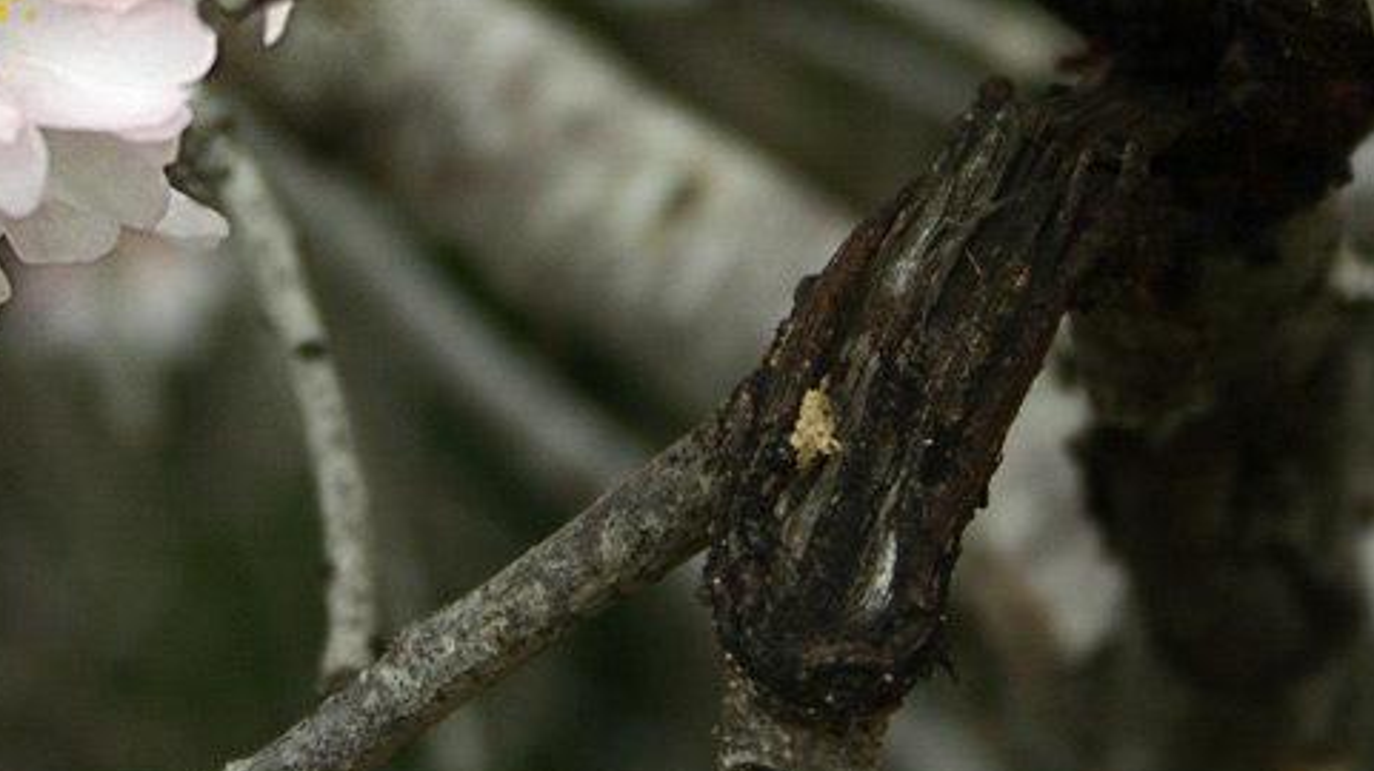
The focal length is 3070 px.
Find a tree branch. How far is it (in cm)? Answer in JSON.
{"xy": [544, 164], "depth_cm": 43.2}
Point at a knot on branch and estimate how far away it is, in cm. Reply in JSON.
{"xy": [906, 404], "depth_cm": 25.4}
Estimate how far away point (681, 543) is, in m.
0.255
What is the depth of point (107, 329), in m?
0.569
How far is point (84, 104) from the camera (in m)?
0.244
